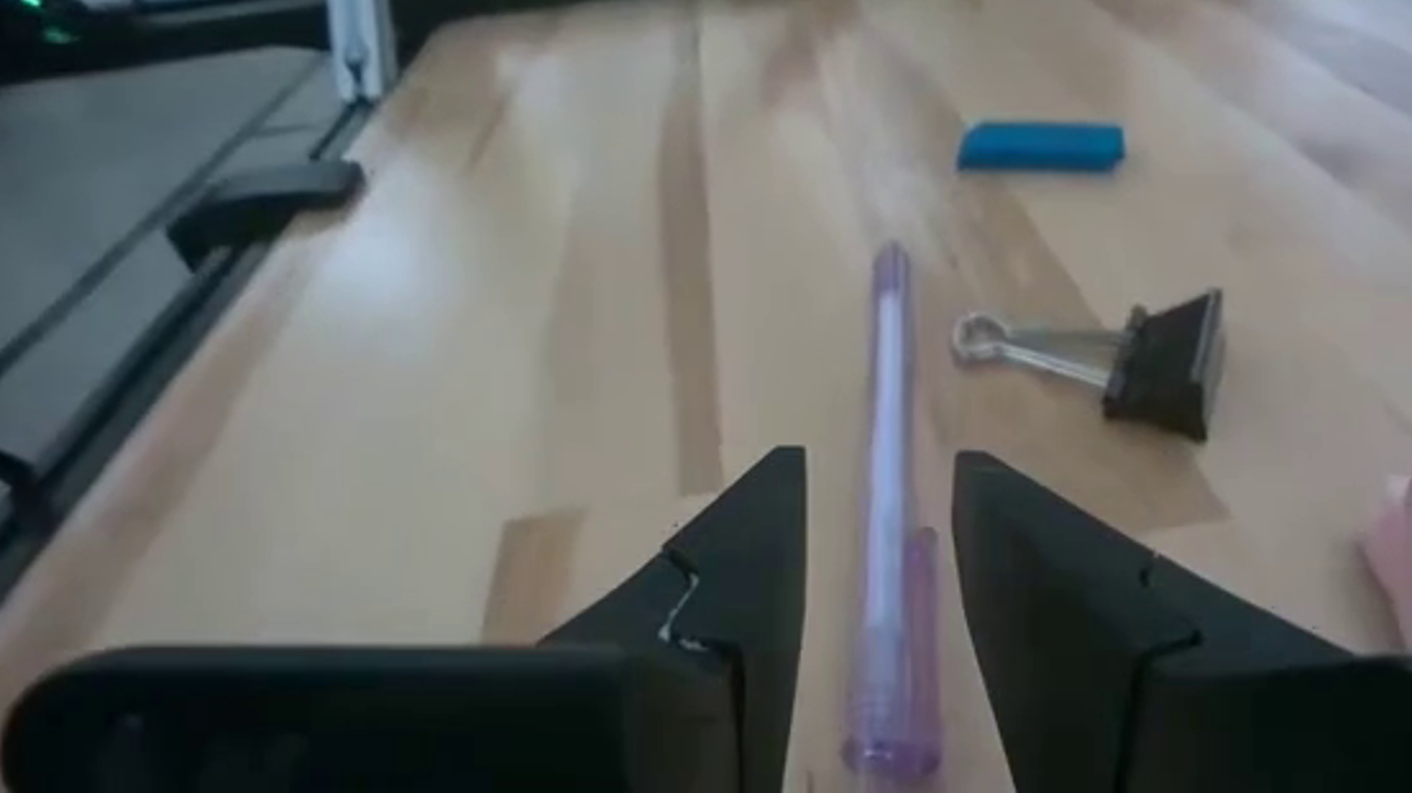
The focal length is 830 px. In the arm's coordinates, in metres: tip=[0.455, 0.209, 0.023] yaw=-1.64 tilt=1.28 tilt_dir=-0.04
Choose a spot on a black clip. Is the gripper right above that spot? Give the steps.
Black clip: at (1126, 359)
Going straight down, the gripper lands at: (889, 636)
Gap right in the image ≈ 0.055 m
Gap up in the image ≈ 0.062 m
Image right, in the arm's axes = (cos(yaw), sin(yaw)) = (cos(-1.64), sin(-1.64)) = (-0.069, -0.998)
Image up, in the arm's axes = (-sin(yaw), cos(yaw)) = (0.998, -0.069)
Move = gap right * image right + gap up * image up = 0.055 * (-0.069, -0.998) + 0.062 * (0.998, -0.069) = (0.058, -0.059) m
New position = tip + move = (0.455, 0.209) + (0.058, -0.059) = (0.513, 0.150) m
Length of the move = sqrt(0.058^2 + (-0.059)^2) = 0.083 m
Lined up (within 0.02 m)? 0.083 >= 0.02, so no
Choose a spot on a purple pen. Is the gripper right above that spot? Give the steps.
Purple pen: at (888, 510)
Going straight down, the gripper lands at: (889, 636)
Gap right in the image ≈ 0.002 m
Gap up in the image ≈ 0.026 m
Image right, in the arm's axes = (cos(yaw), sin(yaw)) = (cos(-1.64), sin(-1.64)) = (-0.069, -0.998)
Image up, in the arm's axes = (-sin(yaw), cos(yaw)) = (0.998, -0.069)
Move = gap right * image right + gap up * image up = 0.002 * (-0.069, -0.998) + 0.026 * (0.998, -0.069) = (0.026, -0.004) m
New position = tip + move = (0.455, 0.209) + (0.026, -0.004) = (0.481, 0.205) m
Length of the move = sqrt(0.026^2 + (-0.004)^2) = 0.026 m
Lined up (within 0.02 m)? 0.026 >= 0.02, so no
